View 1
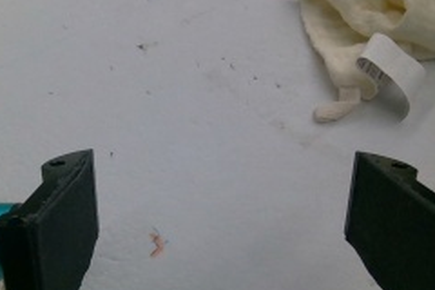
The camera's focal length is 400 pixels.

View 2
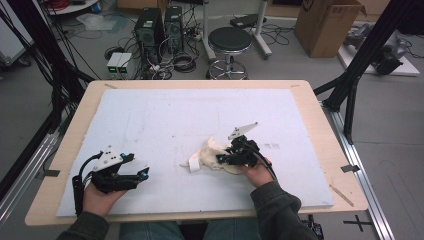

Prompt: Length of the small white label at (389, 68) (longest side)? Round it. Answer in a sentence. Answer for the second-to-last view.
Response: My estimate is 0.04 metres.

